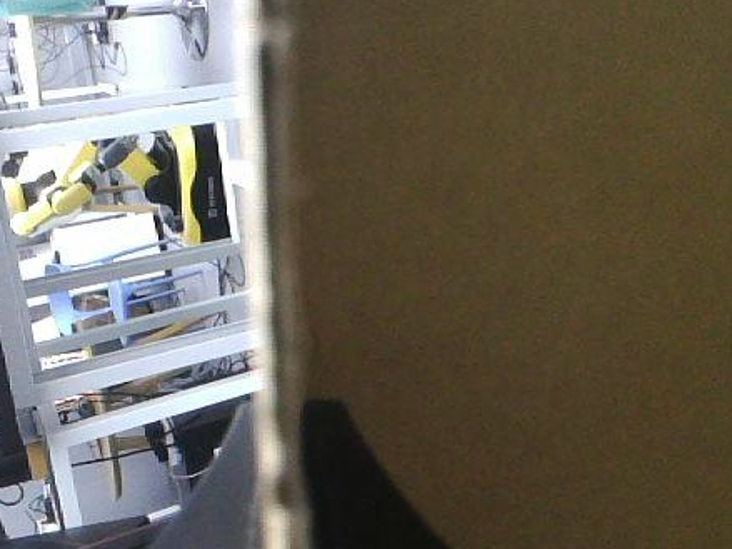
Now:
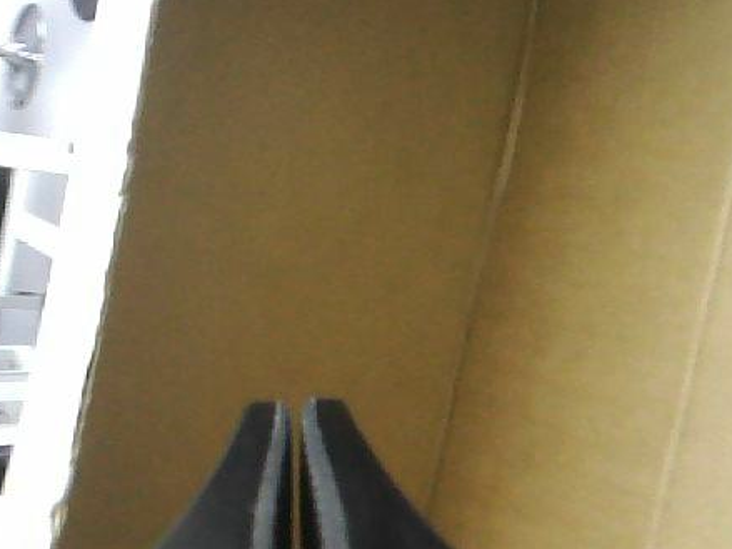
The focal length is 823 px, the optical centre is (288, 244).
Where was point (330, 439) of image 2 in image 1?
on the gripper
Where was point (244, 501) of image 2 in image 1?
on the gripper
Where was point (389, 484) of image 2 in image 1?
on the gripper
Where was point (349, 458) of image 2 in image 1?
on the gripper
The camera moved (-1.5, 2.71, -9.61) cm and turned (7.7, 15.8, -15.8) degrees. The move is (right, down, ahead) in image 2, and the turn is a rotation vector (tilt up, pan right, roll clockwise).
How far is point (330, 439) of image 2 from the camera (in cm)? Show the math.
In image 1: it moves with the camera, so can't triangulate
Estimated depth ≈ 10.2 cm
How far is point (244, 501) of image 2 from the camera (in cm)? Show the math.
In image 1: it moves with the camera, so can't triangulate
Estimated depth ≈ 8.8 cm
